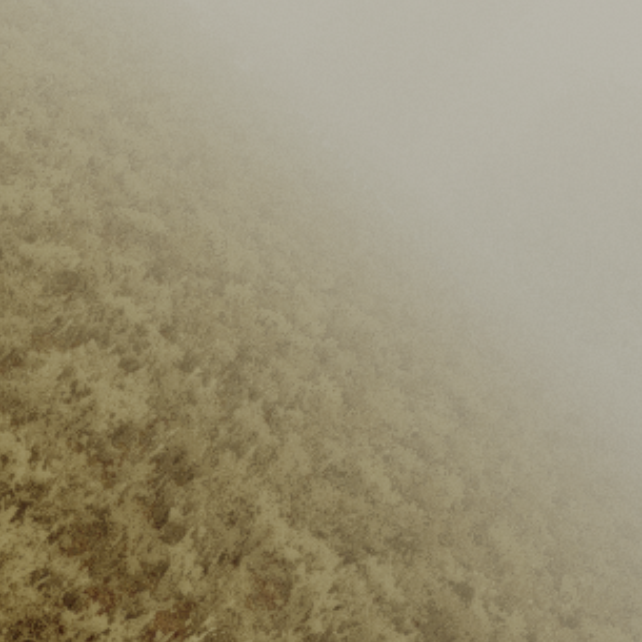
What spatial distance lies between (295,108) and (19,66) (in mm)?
27255

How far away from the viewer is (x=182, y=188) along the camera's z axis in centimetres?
1167

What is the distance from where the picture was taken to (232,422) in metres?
8.11

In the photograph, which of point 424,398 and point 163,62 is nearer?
point 424,398

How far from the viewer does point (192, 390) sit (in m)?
8.00

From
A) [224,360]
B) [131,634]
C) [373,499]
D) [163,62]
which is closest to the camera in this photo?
[131,634]

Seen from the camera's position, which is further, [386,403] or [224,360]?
[386,403]

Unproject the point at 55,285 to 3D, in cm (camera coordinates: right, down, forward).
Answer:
(-288, -44, 744)

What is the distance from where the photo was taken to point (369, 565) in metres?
7.69

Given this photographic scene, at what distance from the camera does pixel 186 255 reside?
9608 millimetres

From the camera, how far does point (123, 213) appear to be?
951cm

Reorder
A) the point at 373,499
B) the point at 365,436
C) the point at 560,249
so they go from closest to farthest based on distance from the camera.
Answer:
1. the point at 373,499
2. the point at 365,436
3. the point at 560,249

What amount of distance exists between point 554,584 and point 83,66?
13063 millimetres

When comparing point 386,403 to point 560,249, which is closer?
point 386,403

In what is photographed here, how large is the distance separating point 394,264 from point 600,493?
866 centimetres

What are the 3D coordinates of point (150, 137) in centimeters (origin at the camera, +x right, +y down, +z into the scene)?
(-324, -352, 1244)

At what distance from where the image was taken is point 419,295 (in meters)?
21.1

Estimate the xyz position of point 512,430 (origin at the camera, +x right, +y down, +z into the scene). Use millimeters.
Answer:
(4592, 2462, 16756)

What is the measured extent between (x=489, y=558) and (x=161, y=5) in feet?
78.6

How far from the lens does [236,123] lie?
67.1 feet

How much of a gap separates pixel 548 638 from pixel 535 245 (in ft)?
114
